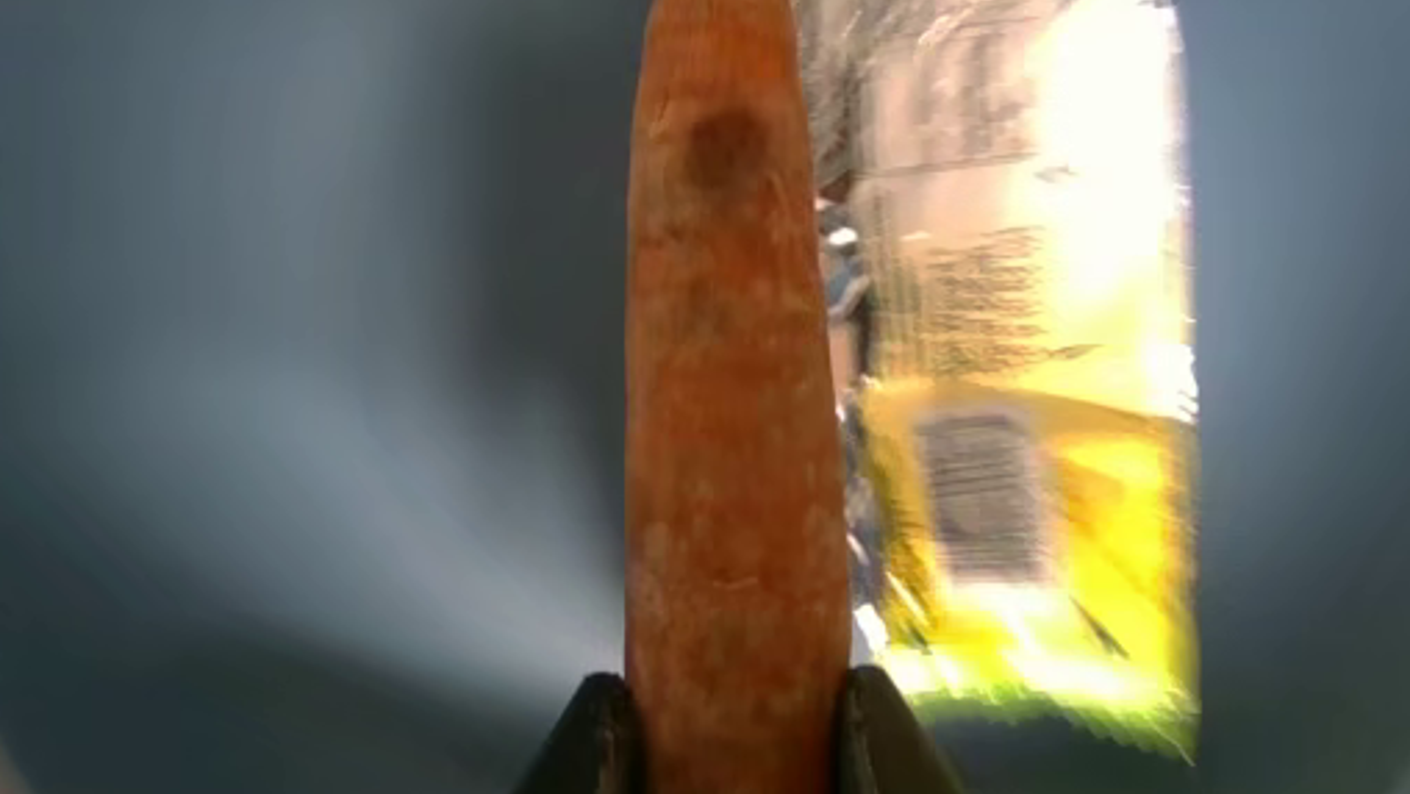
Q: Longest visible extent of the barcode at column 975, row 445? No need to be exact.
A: 1 inch.
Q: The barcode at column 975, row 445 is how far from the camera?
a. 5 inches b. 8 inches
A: a
